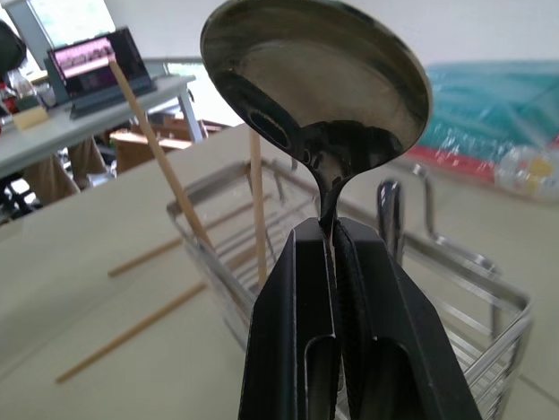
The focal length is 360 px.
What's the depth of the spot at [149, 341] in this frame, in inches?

12.9 inches

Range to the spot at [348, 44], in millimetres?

82 millimetres

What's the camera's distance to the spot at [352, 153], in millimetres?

99 millimetres

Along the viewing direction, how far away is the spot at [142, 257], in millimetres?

437 millimetres

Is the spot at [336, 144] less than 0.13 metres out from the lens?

yes

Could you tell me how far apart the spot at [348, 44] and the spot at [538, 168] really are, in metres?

0.378 metres

